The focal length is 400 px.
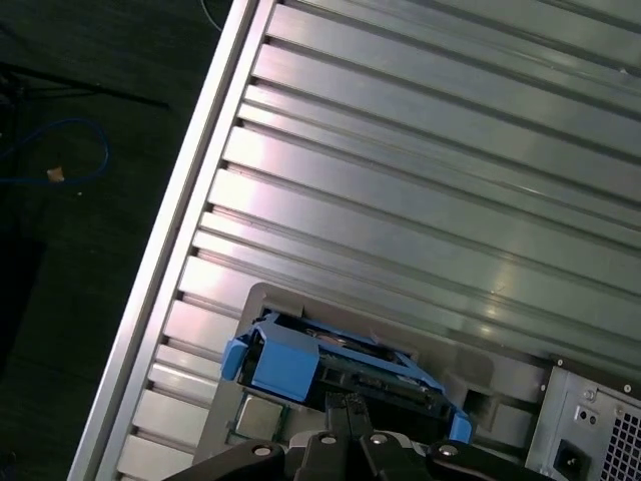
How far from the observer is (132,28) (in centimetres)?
119.5

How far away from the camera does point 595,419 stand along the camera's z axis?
0.291 metres

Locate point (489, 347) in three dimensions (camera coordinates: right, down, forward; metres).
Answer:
(0.146, 0.089, 0.342)

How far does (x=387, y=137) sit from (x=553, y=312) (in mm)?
212

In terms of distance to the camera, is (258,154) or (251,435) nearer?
(251,435)

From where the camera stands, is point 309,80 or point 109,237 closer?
point 309,80

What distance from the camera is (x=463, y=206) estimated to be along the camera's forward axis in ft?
1.141

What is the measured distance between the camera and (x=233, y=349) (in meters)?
0.175

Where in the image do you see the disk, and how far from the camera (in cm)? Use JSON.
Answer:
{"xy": [291, 366], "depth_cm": 18.1}

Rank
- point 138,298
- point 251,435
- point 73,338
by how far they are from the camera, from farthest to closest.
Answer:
point 73,338, point 138,298, point 251,435

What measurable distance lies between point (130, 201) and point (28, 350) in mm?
519

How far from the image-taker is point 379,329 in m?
0.335

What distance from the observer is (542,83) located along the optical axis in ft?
1.159

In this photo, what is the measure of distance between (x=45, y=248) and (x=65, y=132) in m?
0.348

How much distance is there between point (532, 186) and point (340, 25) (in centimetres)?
22.4

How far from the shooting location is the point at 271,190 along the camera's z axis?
13.59 inches

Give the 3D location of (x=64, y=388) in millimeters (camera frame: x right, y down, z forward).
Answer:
(-738, 413, 1129)

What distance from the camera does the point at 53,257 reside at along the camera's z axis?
1150mm
